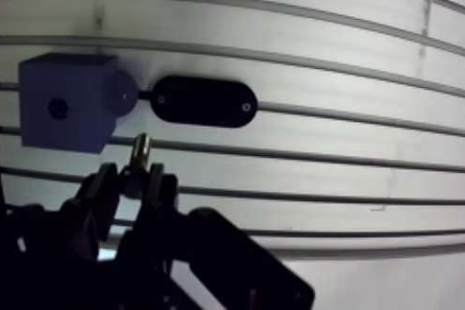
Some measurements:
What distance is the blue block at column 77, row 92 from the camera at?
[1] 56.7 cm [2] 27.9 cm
[2]
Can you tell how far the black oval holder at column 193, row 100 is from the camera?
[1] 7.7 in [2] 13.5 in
[2]
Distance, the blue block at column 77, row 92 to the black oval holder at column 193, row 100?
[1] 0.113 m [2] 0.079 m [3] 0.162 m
[1]
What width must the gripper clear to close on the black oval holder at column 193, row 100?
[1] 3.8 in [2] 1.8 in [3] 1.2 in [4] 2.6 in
[2]
